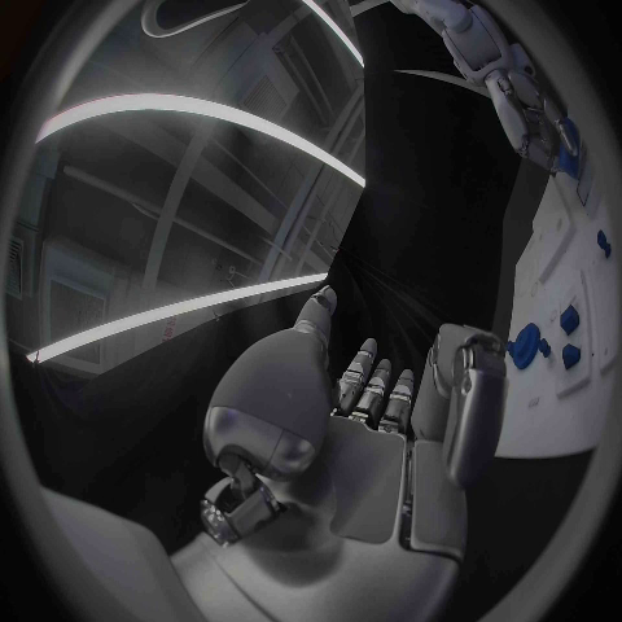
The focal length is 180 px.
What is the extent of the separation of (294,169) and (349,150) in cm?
107.3

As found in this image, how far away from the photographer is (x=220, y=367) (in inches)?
28.01

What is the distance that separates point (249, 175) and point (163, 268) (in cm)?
142.5

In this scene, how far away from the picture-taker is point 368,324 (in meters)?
1.151

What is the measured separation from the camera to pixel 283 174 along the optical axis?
226.4 cm

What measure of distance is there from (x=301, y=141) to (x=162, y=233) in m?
1.562

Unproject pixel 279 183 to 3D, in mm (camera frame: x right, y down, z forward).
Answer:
(-506, -1525, 2289)

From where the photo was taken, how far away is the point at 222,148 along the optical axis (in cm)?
152.6

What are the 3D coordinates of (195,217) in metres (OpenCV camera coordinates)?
(-1.383, -0.894, 1.660)

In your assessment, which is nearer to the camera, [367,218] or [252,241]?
[367,218]

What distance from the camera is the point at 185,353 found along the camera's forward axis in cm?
72.0

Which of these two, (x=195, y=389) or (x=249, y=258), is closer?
(x=195, y=389)

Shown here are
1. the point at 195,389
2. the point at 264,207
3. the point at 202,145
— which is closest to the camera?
the point at 195,389

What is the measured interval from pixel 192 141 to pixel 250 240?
131.9cm

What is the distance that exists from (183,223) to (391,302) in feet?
7.263

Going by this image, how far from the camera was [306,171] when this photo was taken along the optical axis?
250.1 centimetres

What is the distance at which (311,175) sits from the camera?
249.3 centimetres

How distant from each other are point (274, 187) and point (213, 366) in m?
2.268

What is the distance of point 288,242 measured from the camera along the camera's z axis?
279.2 centimetres

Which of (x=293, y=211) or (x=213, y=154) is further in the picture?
(x=293, y=211)

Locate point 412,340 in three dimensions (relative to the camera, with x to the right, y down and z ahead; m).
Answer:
(0.624, 0.139, 0.996)

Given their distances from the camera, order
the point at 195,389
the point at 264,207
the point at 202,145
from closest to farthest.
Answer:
the point at 195,389 < the point at 202,145 < the point at 264,207

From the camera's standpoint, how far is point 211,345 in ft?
2.589
